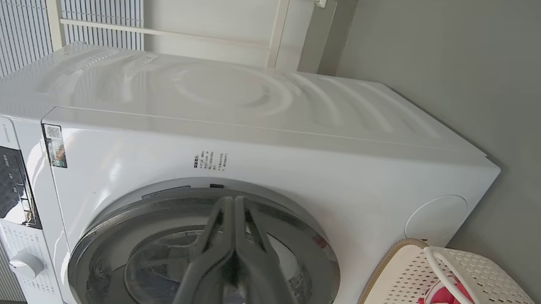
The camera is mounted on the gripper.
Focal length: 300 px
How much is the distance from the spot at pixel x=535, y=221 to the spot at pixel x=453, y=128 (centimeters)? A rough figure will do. The distance is about 24 centimeters.
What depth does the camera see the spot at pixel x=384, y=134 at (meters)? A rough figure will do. Depth: 0.56 meters.
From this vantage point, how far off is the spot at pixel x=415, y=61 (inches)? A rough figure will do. Maybe 32 inches.
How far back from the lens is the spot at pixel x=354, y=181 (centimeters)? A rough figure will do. The depth is 49 centimeters.
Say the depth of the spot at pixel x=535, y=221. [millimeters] Maybe 482 millimeters.
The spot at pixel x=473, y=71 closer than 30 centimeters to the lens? No
